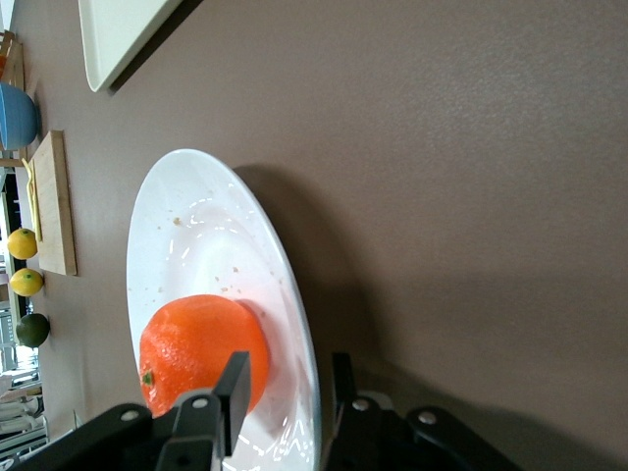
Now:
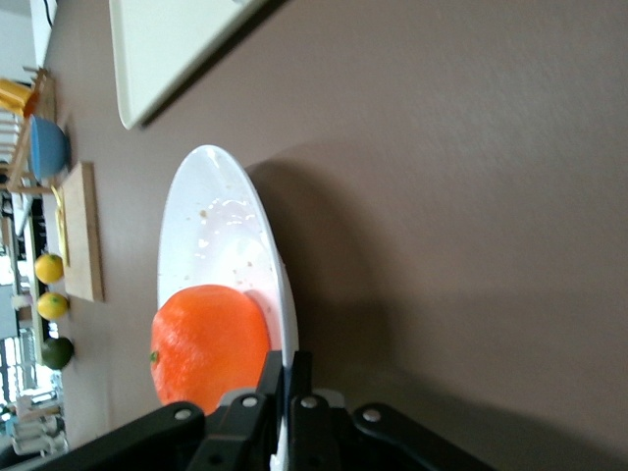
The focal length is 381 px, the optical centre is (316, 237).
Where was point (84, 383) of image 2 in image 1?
[61, 360]
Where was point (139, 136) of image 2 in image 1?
[109, 101]
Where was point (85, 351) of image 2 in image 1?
[61, 328]
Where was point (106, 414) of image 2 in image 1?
[82, 392]
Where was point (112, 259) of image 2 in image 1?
[84, 232]
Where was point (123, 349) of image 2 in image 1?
[97, 324]
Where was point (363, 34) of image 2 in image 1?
out of view
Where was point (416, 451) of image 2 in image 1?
on the gripper
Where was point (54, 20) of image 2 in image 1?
out of view
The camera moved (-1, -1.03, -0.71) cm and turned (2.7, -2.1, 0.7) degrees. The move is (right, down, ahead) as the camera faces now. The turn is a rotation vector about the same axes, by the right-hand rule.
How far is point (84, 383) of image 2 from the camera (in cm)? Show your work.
Match in image 1: (61, 360)
Lens distortion: small
Without the rotation = (61, 360) rotated by (-2.7, 2.1, -0.7) degrees = (78, 380)
Shift in x = 78 - 84 = -6 px, too small to triangulate
Depth ≈ 87.4 cm
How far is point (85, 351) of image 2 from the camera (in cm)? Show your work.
Match in image 1: (61, 328)
Lens distortion: small
Without the rotation = (61, 328) rotated by (-2.7, 2.1, -0.7) degrees = (79, 348)
Shift in x = 79 - 85 = -6 px, too small to triangulate
Depth ≈ 83.2 cm
